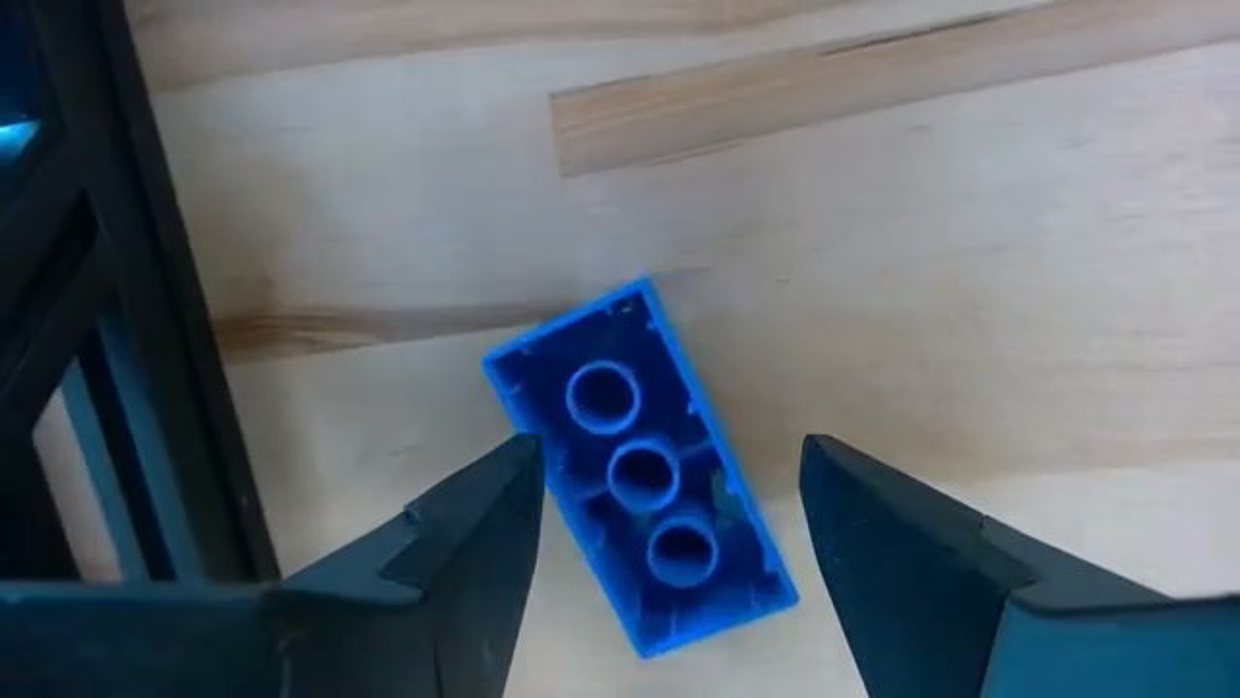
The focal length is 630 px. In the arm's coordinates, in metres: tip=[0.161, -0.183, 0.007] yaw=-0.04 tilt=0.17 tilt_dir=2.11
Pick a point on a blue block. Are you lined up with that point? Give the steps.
Blue block: at (638, 466)
Where the gripper would land: (682, 457)
Gap right in the picture: about -0.008 m
Gap up in the picture: about -0.002 m
Picture right, in the arm's axes = (cos(yaw), sin(yaw)) = (cos(-0.04), sin(-0.04)) = (0.999, -0.040)
Picture up, in the arm's axes = (-sin(yaw), cos(yaw)) = (0.040, 0.999)
Move = gap right * picture right + gap up * picture up = -0.008 * (0.999, -0.040) + (-0.002) * (0.040, 0.999) = (-0.008, -0.002) m
Goal = tip + move = (0.161, -0.183) + (-0.008, -0.002) = (0.153, -0.185) m
Length of the move = sqrt((-0.008)^2 + (-0.002)^2) = 0.008 m
Lined up (within 0.02 m)? 0.008 < 0.02, so yes
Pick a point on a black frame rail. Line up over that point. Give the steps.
Black frame rail: at (146, 291)
Where the gripper would land: (682, 457)
Gap right in the picture: about -0.107 m
Gap up in the picture: about 0.030 m
Picture right, in the arm's axes = (cos(yaw), sin(yaw)) = (cos(-0.04), sin(-0.04)) = (0.999, -0.040)
Picture up, in the arm's axes = (-sin(yaw), cos(yaw)) = (0.040, 0.999)
Move = gap right * picture right + gap up * picture up = -0.107 * (0.999, -0.040) + 0.030 * (0.040, 0.999) = (-0.106, 0.034) m
Goal = tip + move = (0.161, -0.183) + (-0.106, 0.034) = (0.055, -0.149) m
Length of the move = sqrt((-0.106)^2 + 0.034^2) = 0.111 m
Already lined up (within 0.02 m)? 0.111 >= 0.02, so no
